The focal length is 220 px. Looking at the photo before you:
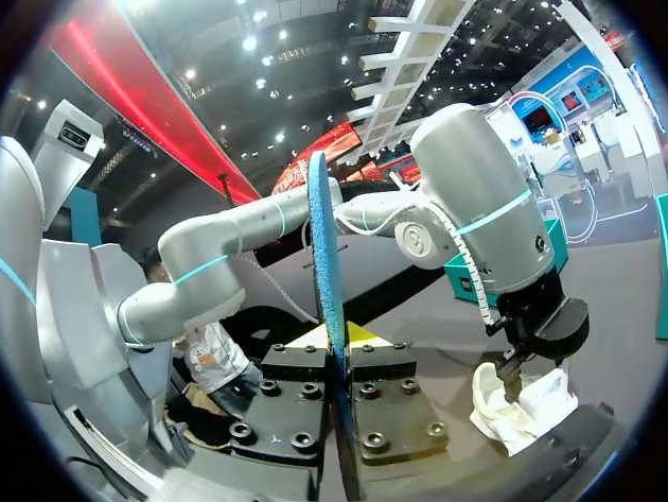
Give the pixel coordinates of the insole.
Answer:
(327, 273)

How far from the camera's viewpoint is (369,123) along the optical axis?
6.800 m

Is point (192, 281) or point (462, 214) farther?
point (192, 281)

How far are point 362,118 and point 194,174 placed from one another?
5.591m

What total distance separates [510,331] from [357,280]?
2544 millimetres

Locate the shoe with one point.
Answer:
[521,407]

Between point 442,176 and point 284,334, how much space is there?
283.5 cm

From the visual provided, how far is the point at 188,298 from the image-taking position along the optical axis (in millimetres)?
323

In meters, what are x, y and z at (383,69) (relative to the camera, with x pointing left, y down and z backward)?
(-1.456, -5.432, -5.030)

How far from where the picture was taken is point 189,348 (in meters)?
1.014

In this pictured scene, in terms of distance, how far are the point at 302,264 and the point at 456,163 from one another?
2.525 meters

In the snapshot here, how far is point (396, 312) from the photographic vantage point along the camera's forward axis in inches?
37.33

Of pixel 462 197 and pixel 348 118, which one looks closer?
pixel 462 197

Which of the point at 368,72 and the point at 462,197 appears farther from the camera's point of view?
the point at 368,72

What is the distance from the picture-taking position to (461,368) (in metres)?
0.409

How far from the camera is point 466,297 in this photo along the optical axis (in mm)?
677

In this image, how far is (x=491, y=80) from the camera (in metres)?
5.341

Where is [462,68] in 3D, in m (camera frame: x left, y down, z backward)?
(-4.513, -6.372, -4.947)

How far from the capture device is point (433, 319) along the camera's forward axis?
706 millimetres
